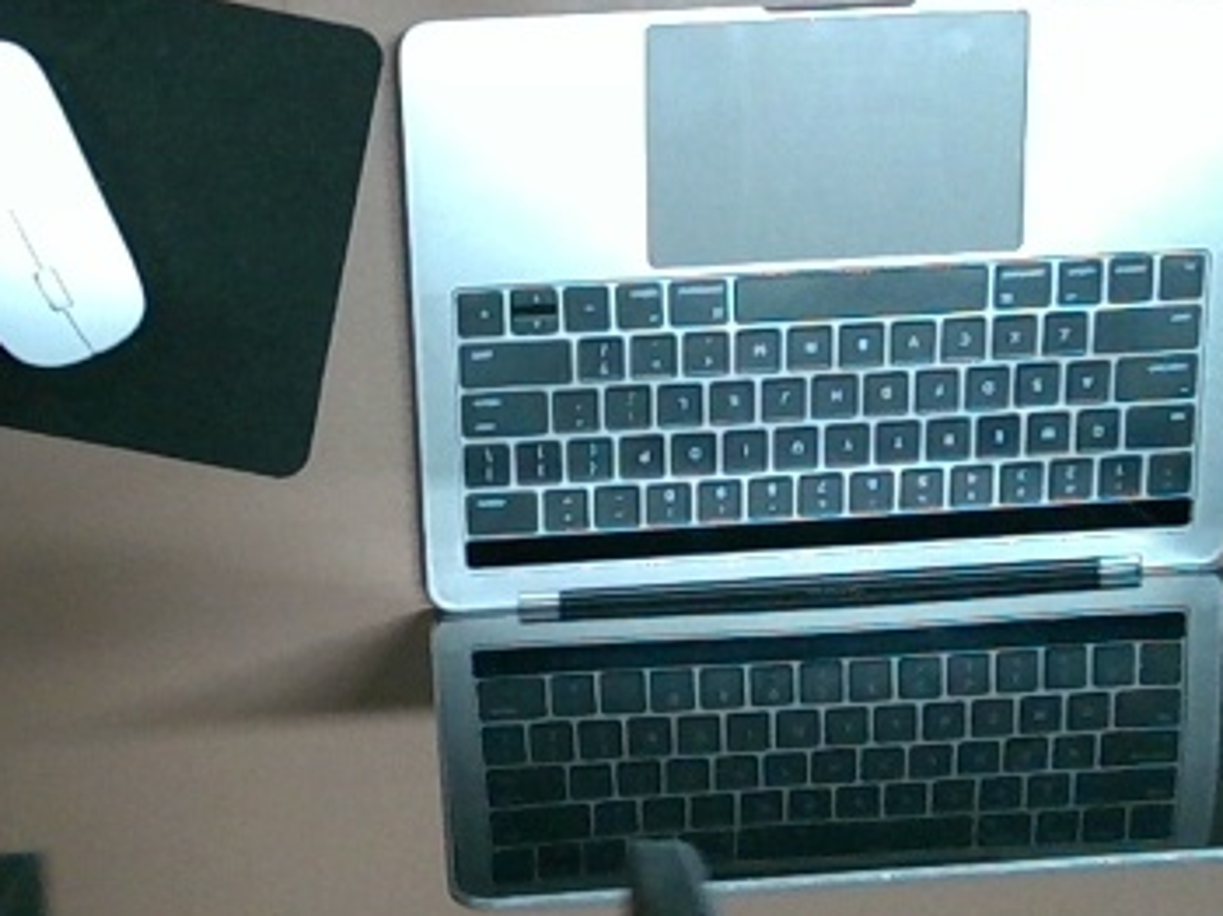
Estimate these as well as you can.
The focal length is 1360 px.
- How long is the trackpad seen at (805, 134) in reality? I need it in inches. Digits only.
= 5.2
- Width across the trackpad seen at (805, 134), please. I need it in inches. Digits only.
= 3.2
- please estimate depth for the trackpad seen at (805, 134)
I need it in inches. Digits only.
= 18.6
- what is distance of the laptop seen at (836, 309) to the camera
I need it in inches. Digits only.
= 19.1
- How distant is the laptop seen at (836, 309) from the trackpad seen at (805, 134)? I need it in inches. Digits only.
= 2.5
